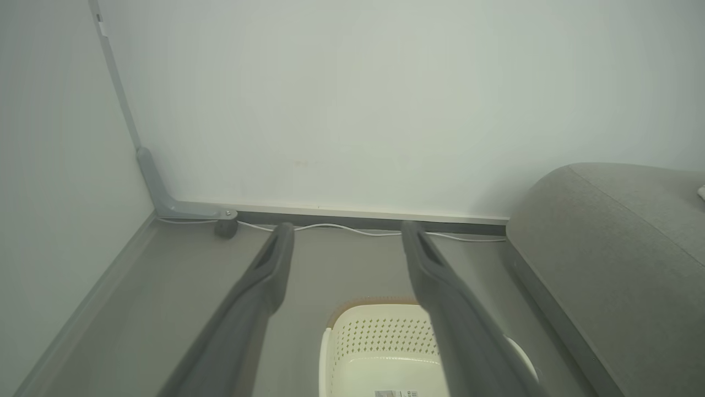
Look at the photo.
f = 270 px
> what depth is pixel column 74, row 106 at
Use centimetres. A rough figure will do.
~45 centimetres
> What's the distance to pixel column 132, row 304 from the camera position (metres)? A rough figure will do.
~0.58 metres
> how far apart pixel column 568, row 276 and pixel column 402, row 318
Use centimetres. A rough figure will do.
~36 centimetres
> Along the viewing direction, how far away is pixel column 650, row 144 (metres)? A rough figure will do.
~0.75 metres
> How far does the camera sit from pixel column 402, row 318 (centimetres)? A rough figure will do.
~51 centimetres
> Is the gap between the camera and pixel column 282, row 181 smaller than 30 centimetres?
Nope
